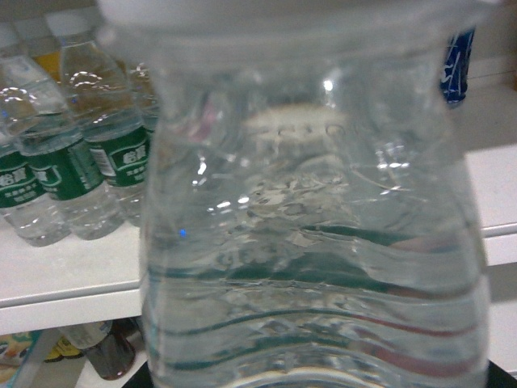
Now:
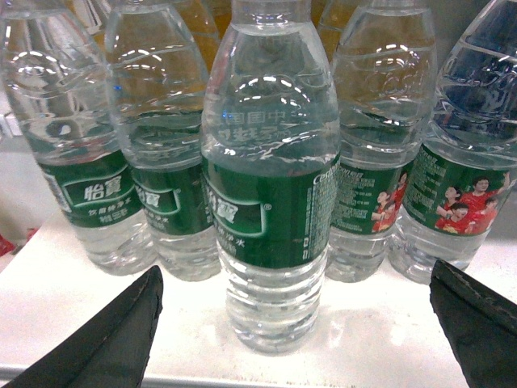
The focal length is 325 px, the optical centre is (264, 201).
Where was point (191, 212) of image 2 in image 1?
[70, 181]
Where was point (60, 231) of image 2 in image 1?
[5, 230]
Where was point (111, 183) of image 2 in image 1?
[17, 173]
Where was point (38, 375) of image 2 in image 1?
on the gripper
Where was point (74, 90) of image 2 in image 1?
out of view
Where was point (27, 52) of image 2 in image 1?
out of view
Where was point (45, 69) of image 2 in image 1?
out of view
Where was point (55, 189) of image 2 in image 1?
out of view
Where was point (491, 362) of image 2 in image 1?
on the gripper
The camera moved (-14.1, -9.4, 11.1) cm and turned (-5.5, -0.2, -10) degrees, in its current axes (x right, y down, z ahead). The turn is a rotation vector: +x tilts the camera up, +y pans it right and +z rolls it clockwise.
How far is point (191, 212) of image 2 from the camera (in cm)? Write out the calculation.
In image 1: (70, 181)
Lens distortion: small
Without the rotation = (70, 181) rotated by (5.5, 0.2, 10) degrees = (78, 116)
Shift in x = 78 - 191 = -113 px
Pixels from centre = 78 - 264 = -186 px
Depth = (focal length * move right - pixels from centre * move ahead) / shift = (325 * (-14.1) - (-186) * 11.1) / (-113) = (-4582.5 - (-2064.6)) / (-113) = -2517.9 / (-113) = 22.3 cm
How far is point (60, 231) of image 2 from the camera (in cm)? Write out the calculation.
In image 1: (5, 230)
Lens distortion: small
Without the rotation = (5, 230) rotated by (5.5, 0.2, 10) degrees = (8, 154)
Shift in y = 154 - 231 = -77 px
Pixels from centre = 154 - 201 = -47 px
Depth = (focal length * move down - pixels from centre * move ahead) / shift = (325 * (-9.4) - (-47) * 11.1) / (-77) = (-3055 - (-521.7)) / (-77) = -2533.3 / (-77) = 32.9 cm
